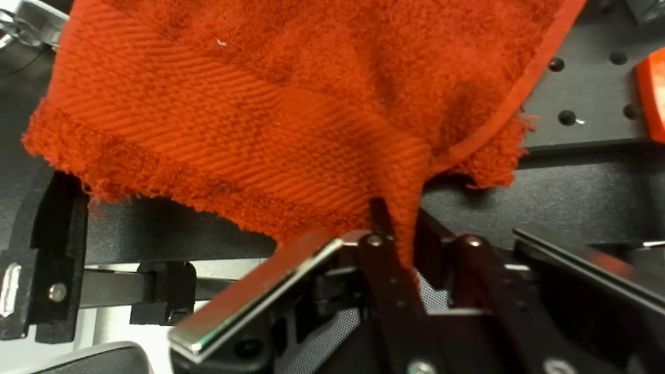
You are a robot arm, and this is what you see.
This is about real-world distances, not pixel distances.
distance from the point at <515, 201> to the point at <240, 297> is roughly 132 millimetres
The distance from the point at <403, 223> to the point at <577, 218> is 82 millimetres.
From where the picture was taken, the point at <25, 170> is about 219 millimetres away.
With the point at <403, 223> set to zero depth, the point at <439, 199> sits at 28 millimetres.
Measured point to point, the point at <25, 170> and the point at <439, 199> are 231 millimetres apart.
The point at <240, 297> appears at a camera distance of 98 millimetres.
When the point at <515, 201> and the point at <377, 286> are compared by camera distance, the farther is the point at <515, 201>.
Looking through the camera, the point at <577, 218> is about 168 millimetres away.
